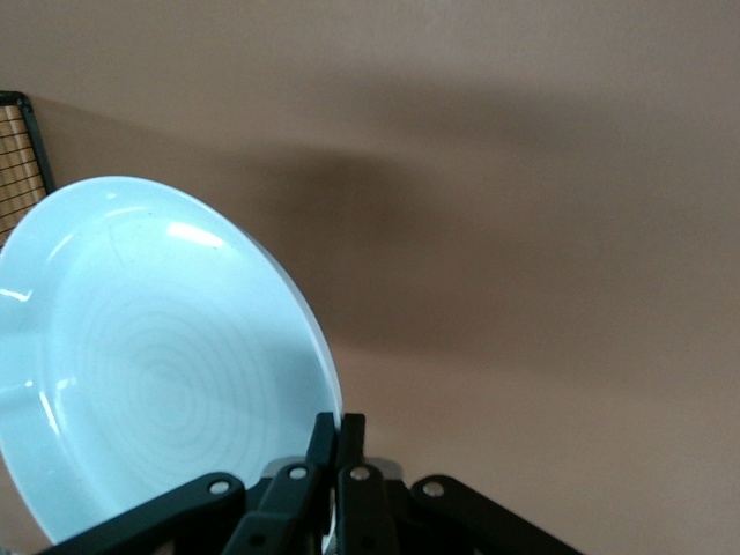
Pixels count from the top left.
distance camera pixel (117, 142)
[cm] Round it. 41 cm
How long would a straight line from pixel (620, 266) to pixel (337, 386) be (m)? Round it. 0.34 m
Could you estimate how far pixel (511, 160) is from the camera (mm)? 365 mm
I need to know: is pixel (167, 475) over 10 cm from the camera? yes
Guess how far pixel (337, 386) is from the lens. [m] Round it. 0.16 m
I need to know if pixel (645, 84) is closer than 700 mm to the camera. yes
